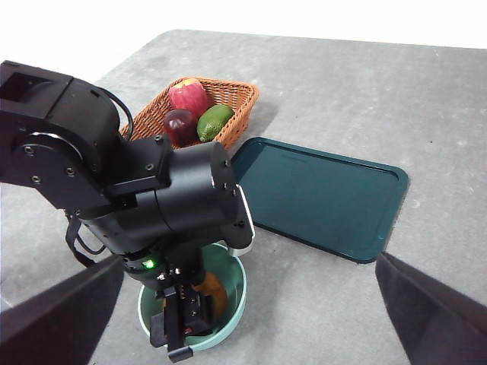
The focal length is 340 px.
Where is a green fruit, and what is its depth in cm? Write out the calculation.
Location: (214, 121)
Endpoints: (198, 137), (227, 105)
Size in the image = sqrt((227 - 198)**2 + (137 - 105)**2) = 43 px
Physical size ~ 7.6 cm
Depth = focal length * physical size / size in the image = 340 * 7.6 / 43 = 60.1 cm
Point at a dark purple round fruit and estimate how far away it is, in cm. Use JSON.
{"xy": [180, 124], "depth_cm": 57.5}
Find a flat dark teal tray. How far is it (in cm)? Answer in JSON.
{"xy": [319, 196], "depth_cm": 48.4}
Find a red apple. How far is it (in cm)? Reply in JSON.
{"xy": [191, 94], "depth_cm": 61.0}
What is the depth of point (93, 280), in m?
0.10
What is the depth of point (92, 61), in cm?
95.1
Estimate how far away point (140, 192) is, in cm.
23.9
